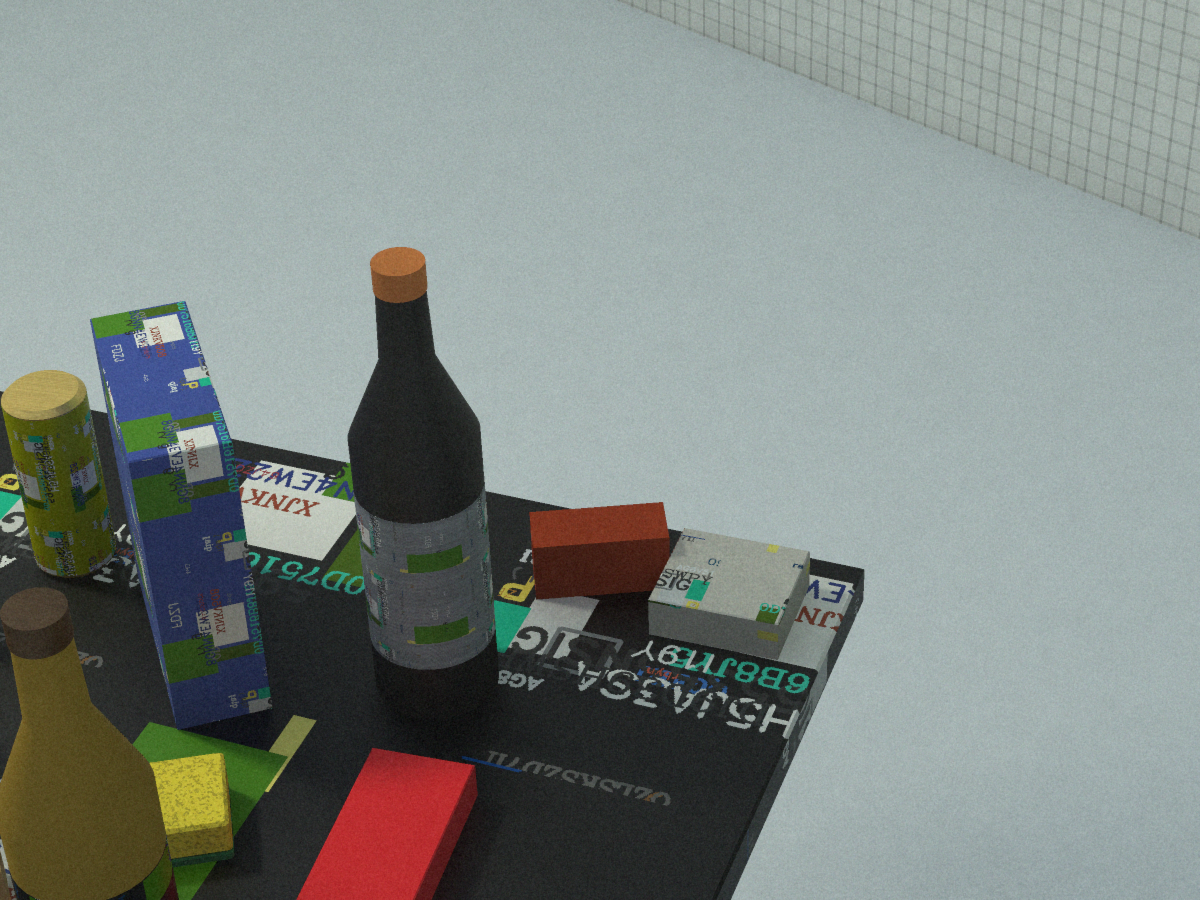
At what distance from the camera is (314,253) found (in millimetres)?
3643

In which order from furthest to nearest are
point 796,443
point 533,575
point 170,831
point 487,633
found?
1. point 796,443
2. point 533,575
3. point 487,633
4. point 170,831

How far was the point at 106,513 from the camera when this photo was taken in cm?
156.9

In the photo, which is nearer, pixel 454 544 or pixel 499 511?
pixel 454 544

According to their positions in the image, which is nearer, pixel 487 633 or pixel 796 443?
pixel 487 633

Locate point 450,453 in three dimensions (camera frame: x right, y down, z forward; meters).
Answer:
(-0.084, 0.002, 1.351)

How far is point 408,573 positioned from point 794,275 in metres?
2.221

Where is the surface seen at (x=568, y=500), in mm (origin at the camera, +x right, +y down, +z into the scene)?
(-41, 65, 3131)

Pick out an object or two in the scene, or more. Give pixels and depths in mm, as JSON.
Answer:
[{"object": "block", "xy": [598, 550], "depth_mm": 1524}]

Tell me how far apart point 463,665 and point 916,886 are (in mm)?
1251

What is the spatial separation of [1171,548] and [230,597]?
185.2 centimetres

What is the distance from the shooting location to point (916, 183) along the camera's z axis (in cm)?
375.3

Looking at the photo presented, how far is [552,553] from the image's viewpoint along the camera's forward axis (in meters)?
1.523

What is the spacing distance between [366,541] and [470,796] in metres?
0.158

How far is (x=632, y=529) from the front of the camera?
153.1 centimetres

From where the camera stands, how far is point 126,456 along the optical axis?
134.1 centimetres

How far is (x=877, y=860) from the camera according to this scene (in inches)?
102.41

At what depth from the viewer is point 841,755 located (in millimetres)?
2733
